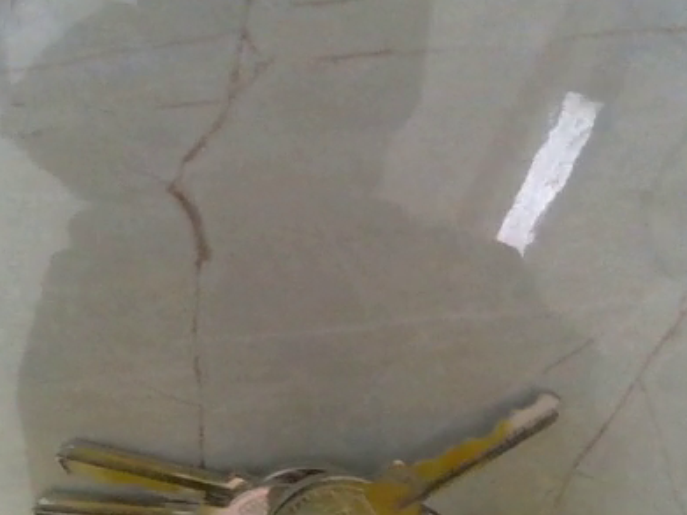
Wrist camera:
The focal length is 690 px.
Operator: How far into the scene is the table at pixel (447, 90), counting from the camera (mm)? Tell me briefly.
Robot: In this image, the depth of the table at pixel (447, 90) is roughly 71 mm.
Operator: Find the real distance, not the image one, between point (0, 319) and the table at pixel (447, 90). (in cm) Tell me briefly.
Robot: distance from point (0, 319) to the table at pixel (447, 90) is roughly 5.4 cm
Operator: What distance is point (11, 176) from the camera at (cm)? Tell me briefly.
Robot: The camera sees point (11, 176) at a depth of 7.0 cm.
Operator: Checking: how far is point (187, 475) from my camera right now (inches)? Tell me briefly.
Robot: Point (187, 475) is at a depth of 3.2 in.
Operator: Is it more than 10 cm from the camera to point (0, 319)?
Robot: No.
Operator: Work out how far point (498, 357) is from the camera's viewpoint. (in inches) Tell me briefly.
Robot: The camera is separated from point (498, 357) by 3.2 in.
